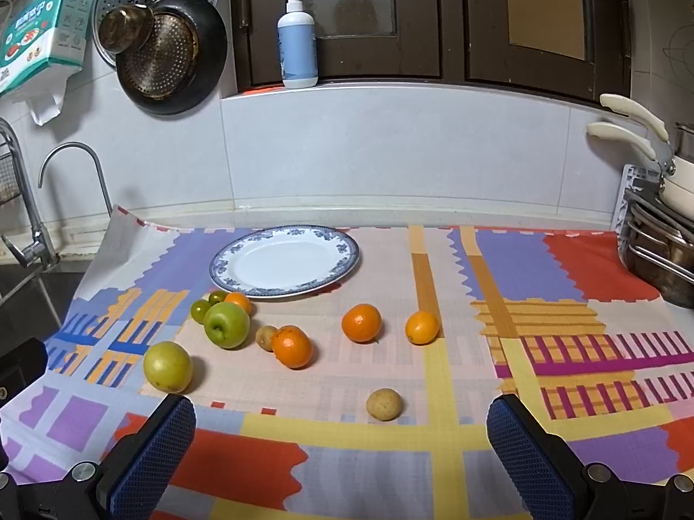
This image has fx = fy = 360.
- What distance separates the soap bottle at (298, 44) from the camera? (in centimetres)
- about 45.8 centimetres
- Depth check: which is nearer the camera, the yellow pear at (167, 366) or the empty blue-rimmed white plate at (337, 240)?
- the yellow pear
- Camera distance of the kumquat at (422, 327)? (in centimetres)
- about 34.7 centimetres
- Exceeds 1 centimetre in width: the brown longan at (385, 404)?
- yes
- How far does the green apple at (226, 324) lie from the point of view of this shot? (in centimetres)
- about 34.4 centimetres
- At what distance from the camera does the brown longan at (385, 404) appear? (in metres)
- about 0.272 metres
